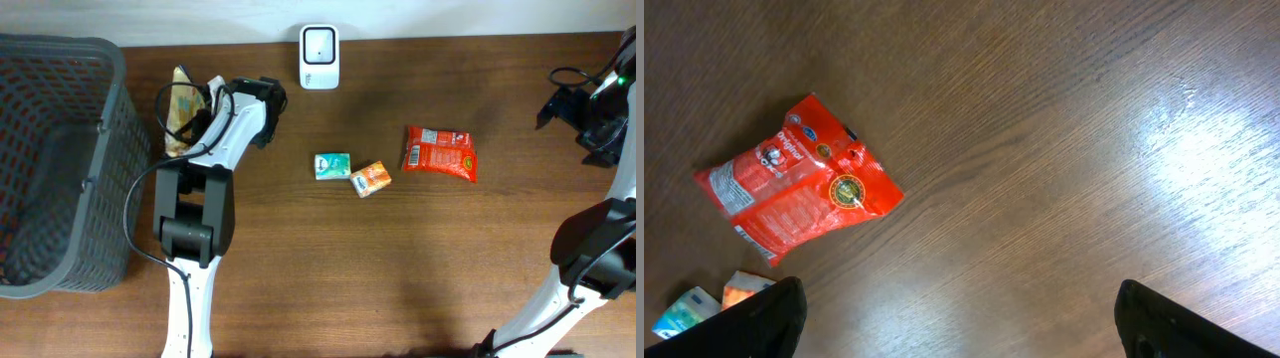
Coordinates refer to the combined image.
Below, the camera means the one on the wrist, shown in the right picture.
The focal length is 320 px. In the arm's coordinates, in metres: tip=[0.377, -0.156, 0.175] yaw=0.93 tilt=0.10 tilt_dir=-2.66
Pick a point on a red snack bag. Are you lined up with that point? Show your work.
Red snack bag: pixel (798, 189)
Spot straight below the gripper: (980, 137)
Offset right in the picture ≈ -0.143 m
Offset up in the picture ≈ -0.038 m
Picture right, in the arm's axes = (cos(yaw), sin(yaw)) = (cos(0.93), sin(0.93)) = (0.598, 0.802)
Picture up, in the arm's axes = (-sin(yaw), cos(yaw)) = (-0.802, 0.598)
Move = offset right × picture right + offset up × picture up = -0.143 × (0.598, 0.802) + (-0.038) × (-0.802, 0.598) = (-0.055, -0.137) m
Target = tip + move = (0.377, -0.156) + (-0.055, -0.137) = (0.322, -0.293) m
Length of the move = √((-0.055)² + (-0.137)²) = 0.148 m
Lined up (within 0.02 m)? 0.148 ≥ 0.02, so no
